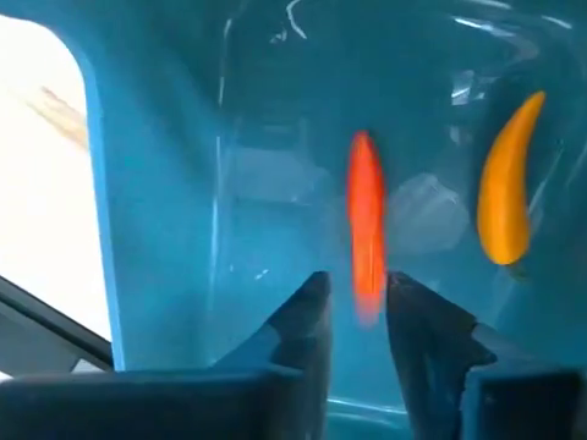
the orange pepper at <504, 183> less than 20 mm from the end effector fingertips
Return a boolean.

false

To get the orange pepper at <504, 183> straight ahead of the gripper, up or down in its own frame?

up

